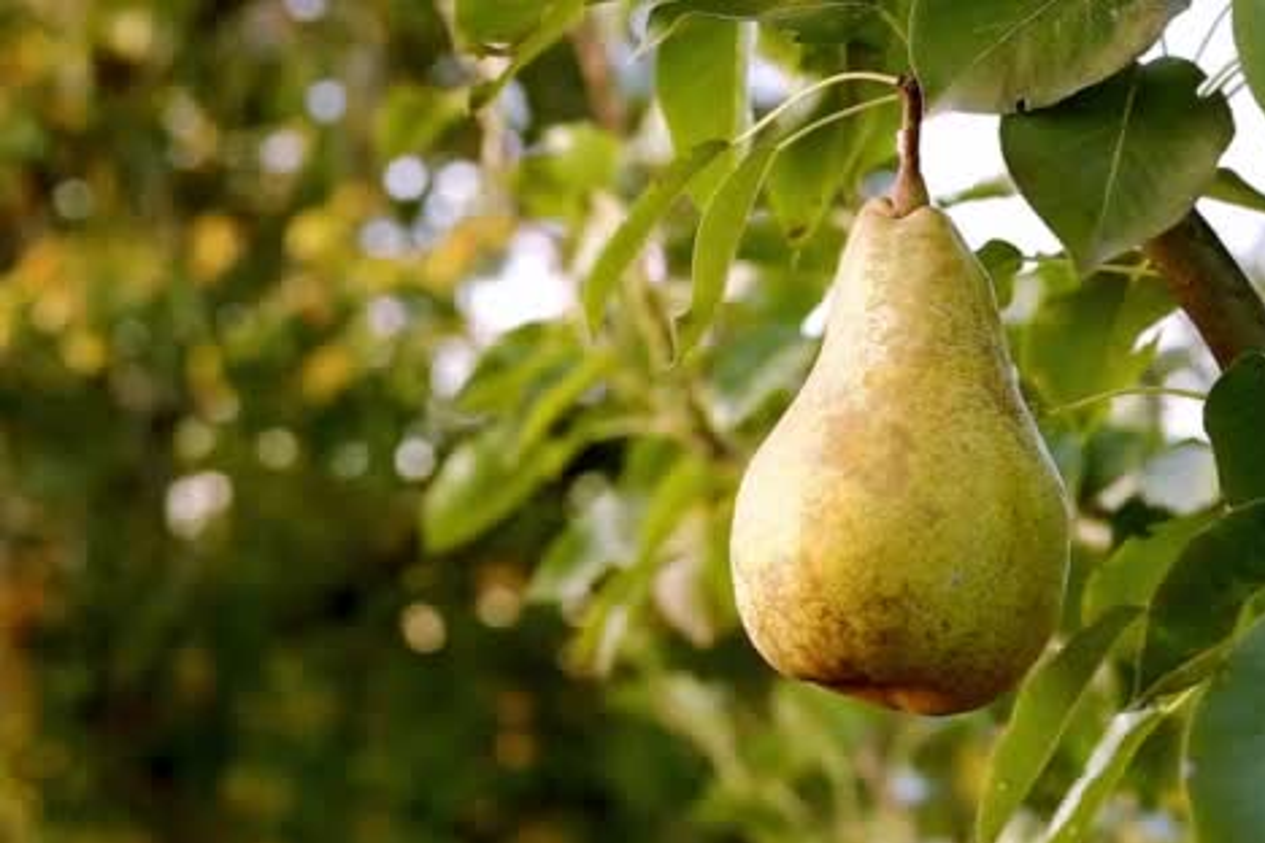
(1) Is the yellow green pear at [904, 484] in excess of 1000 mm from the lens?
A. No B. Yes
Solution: A.
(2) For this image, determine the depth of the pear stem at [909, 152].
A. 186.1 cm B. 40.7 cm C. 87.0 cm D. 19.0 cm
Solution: C.
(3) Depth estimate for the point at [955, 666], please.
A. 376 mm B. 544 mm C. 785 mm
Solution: C.
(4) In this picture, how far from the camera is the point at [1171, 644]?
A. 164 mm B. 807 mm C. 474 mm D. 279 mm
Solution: B.
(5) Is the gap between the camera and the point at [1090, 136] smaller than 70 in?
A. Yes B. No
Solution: A.
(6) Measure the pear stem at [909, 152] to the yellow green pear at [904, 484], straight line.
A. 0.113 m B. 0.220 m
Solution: A.
